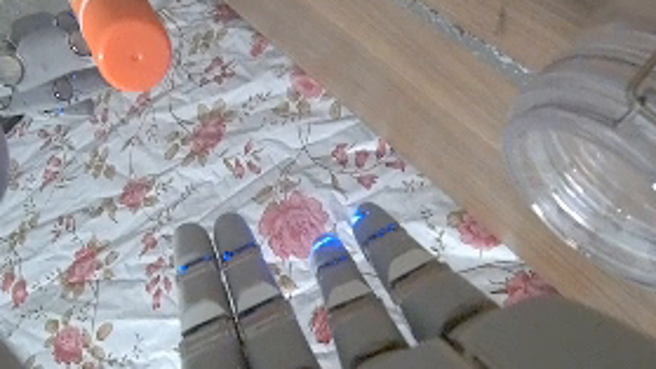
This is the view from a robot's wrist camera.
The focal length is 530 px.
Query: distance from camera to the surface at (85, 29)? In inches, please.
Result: approximately 7.1in
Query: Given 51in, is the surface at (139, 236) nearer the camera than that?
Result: yes
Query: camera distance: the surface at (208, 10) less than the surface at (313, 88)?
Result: no
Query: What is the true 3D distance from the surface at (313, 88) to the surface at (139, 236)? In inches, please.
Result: approximately 11.4in
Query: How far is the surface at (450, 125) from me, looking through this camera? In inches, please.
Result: approximately 18.0in
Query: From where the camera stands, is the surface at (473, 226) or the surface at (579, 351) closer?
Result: the surface at (579, 351)
